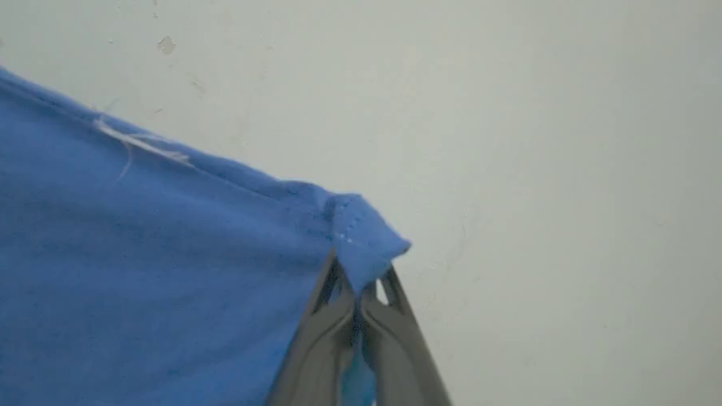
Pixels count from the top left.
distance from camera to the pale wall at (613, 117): 34.5 centimeters.
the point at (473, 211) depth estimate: 36.3 centimeters.
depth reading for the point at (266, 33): 36.4 centimeters.
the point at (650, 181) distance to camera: 34.7 centimeters.
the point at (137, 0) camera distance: 36.8 centimeters.
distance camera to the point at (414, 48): 35.6 centimeters.
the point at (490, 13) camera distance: 34.7 centimeters.
